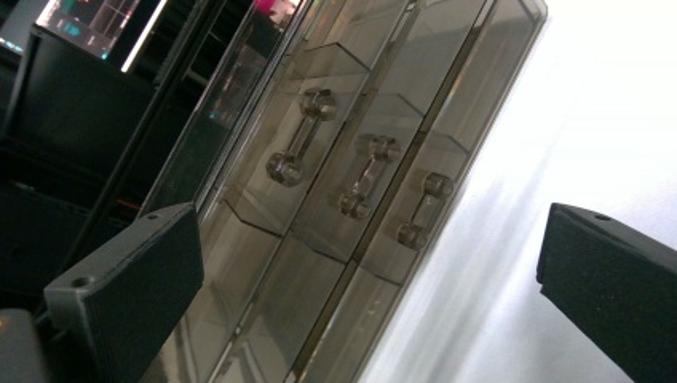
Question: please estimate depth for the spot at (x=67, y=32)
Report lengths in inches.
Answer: 47.5

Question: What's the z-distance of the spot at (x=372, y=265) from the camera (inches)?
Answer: 6.1

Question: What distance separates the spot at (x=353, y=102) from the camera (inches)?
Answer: 5.2

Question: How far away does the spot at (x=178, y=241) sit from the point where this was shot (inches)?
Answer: 3.0

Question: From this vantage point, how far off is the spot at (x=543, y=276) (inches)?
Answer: 3.5

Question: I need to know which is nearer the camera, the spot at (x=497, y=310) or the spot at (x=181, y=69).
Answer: spot at (x=497, y=310)

